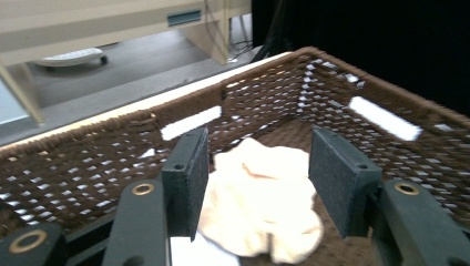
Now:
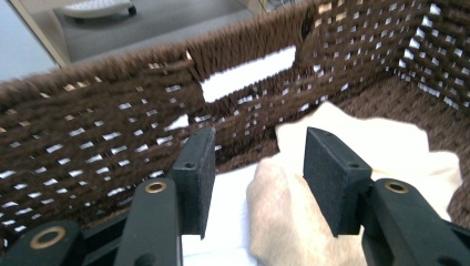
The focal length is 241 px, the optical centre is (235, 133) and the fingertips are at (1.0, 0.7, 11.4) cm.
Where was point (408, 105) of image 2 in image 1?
[303, 137]
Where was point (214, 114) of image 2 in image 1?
[170, 148]
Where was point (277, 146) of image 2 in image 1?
[214, 167]
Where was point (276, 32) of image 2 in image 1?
[204, 100]
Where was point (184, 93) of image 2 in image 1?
[151, 135]
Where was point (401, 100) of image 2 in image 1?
[299, 134]
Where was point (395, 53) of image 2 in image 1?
[292, 104]
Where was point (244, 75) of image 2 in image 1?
[188, 124]
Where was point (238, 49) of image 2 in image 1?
[182, 110]
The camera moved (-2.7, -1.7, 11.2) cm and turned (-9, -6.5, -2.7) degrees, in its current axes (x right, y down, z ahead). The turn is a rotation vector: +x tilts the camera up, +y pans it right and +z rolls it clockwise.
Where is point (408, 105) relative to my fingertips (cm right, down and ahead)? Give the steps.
In image 1: (303, 137)
Lens distortion: small
Corrected for the turn = (303, 137) rotated by (9, 6.5, 2.7) degrees = (335, 102)
Parallax in x = 335 − 408 = -73 px
Pixels from centre = 335 − 235 = 100 px
Depth = (focal length × move right − pixels from centre × move ahead) ÷ parallax = (241 × (-2.7) − 100 × 11.2) ÷ (-73) = (-650.7 − 1120) ÷ (-73) = -1770.7 ÷ (-73) = 24.3 cm
Right of the camera ≈ 17.7 cm
Down from the camera ≈ -2.8 cm
From the fingertips = (right, down, depth) − fingertips = (17.7, -2.8, 24.3) − (1.0, 0.7, 11.4) = (16.7, -3.5, 12.9) cm
Between the fingers? no
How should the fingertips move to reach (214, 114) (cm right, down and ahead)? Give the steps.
In image 1: (170, 148)
Lens distortion: small
Corrected for the turn = (170, 148) rotated by (9, 6.5, 2.7) degrees = (199, 108)
Parallax in x = 199 − 214 = -15 px
Pixels from centre = 199 − 235 = -36 px
Depth = (focal length × move right − pixels from centre × move ahead) ÷ parallax = (241 × (-2.7) − (-36) × 11.2) ÷ (-15) = (-650.7 − (-403.2)) ÷ (-15) = -247.5 ÷ (-15) = 16.5 cm
Right of the camera = (x − centre x) × depth ÷ focal length = (214 − 235) × 16.5 ÷ 241 = -1.4 cm
Down from the camera = (y − centre y) × depth ÷ focal length = (114 − 133) × 16.5 ÷ 241 = -1.3 cm
From the fingertips = (right, down, depth) − fingertips = (-1.4, -1.3, 16.5) − (1.0, 0.7, 11.4) = (-2.4, -2.0, 5.1) cm
Between the fingers? no
